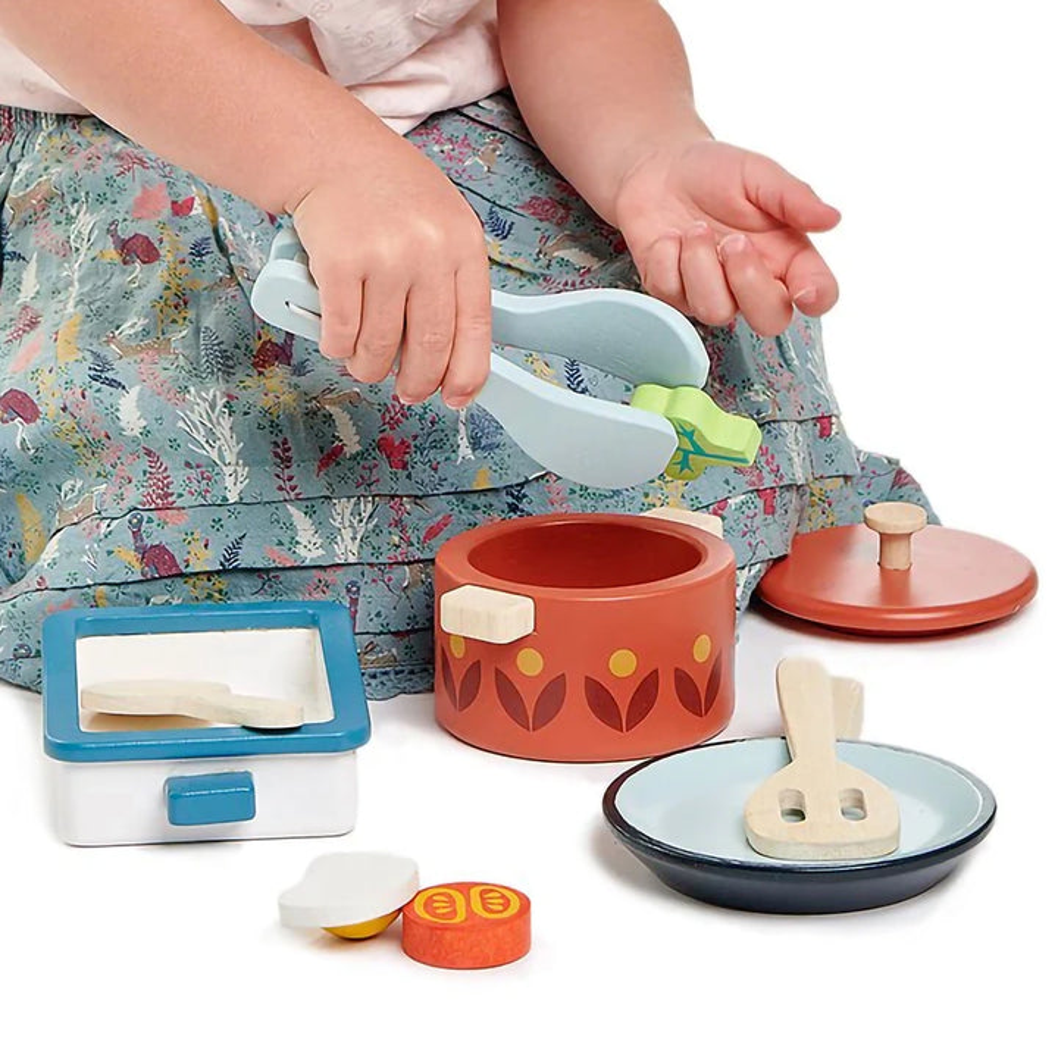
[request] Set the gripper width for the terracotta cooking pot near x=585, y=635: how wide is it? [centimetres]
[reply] 9.5 centimetres
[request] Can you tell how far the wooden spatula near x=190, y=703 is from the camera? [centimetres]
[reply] 97.8 centimetres
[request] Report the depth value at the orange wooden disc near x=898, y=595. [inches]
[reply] 45.2 inches
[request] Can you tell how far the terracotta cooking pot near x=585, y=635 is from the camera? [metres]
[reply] 1.010 metres
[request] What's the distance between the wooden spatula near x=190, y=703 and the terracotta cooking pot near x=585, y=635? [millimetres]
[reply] 127 millimetres
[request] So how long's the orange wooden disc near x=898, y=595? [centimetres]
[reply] 10.0 centimetres
